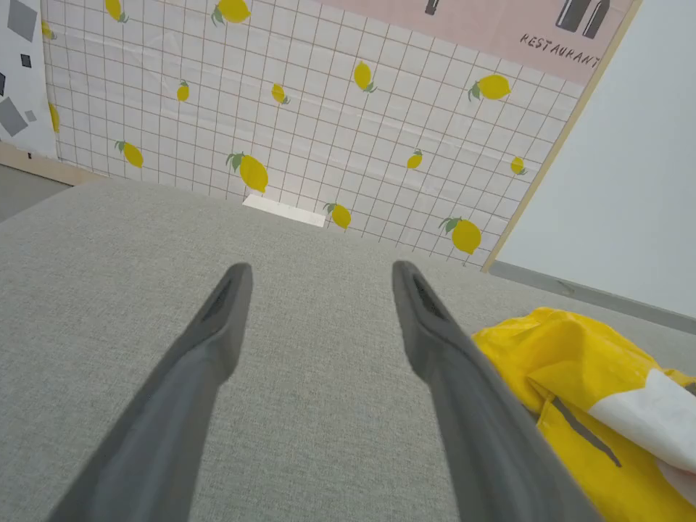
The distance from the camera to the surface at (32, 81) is 31.2 inches.
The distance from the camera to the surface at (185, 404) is 2.5 inches.
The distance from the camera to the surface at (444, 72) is 30.6 inches.
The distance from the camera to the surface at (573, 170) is 41.8 inches.
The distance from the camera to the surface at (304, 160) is 35.0 inches.
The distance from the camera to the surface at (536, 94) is 31.3 inches.
